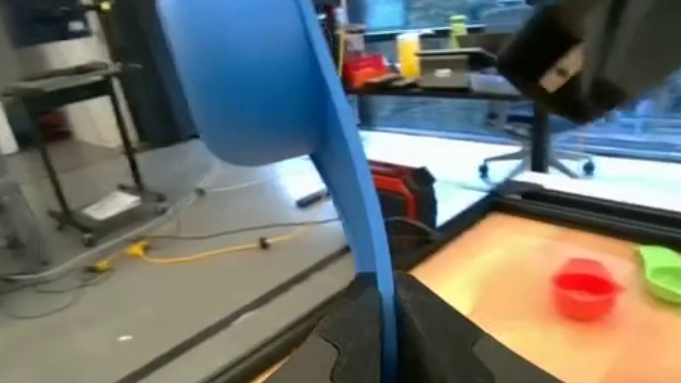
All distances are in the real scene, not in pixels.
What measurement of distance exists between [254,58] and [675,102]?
10.850 feet

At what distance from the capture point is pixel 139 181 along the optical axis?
132.44 inches

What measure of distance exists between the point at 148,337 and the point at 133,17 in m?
3.167

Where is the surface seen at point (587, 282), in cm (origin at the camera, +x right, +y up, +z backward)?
(25.3, -9.3, -49.0)

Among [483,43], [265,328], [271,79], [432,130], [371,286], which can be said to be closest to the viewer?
[371,286]

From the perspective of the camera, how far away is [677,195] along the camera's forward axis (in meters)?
0.659

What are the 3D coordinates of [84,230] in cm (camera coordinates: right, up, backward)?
(-158.8, -24.1, -294.8)

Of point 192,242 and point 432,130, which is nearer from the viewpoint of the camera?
point 192,242

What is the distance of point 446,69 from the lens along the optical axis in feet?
6.688

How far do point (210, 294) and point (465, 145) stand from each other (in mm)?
2266

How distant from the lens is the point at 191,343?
6.171ft

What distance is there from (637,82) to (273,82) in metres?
0.160

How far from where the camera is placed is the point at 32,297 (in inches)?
93.26

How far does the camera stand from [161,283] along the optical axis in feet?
7.708

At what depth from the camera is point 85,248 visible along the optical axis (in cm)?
285.8

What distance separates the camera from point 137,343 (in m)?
1.931

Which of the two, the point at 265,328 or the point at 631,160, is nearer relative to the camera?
the point at 265,328

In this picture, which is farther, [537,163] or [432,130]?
[432,130]

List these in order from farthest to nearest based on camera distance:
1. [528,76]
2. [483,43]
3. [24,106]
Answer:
[24,106]
[483,43]
[528,76]

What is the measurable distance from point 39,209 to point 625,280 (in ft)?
12.235

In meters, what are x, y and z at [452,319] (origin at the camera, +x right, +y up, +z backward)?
(0.018, -0.021, -0.079)

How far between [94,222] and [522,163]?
2.730 meters

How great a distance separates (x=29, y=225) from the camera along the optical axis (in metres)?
2.757
